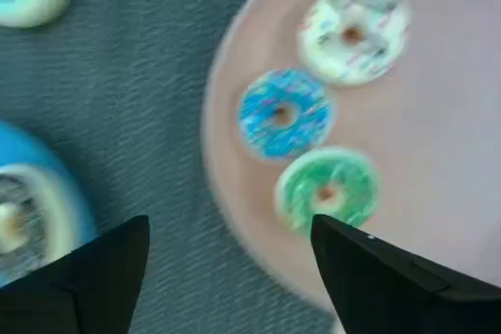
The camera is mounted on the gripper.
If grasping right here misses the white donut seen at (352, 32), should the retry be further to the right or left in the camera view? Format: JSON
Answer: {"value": "right"}
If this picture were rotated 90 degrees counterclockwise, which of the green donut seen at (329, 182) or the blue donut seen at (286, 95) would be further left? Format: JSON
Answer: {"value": "the blue donut"}
